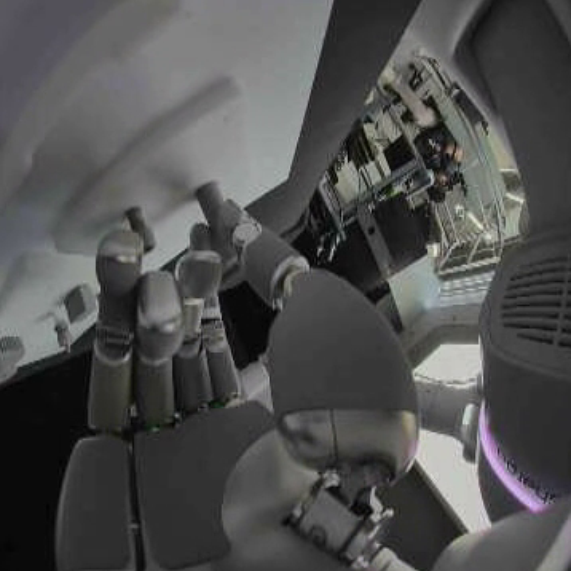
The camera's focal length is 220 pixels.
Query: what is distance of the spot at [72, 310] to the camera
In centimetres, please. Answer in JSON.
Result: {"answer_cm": 10.4}
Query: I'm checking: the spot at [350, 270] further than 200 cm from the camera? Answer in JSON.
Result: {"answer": false}
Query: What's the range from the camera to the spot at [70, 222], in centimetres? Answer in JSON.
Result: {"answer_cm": 6.6}
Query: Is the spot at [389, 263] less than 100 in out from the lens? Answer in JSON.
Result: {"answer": true}
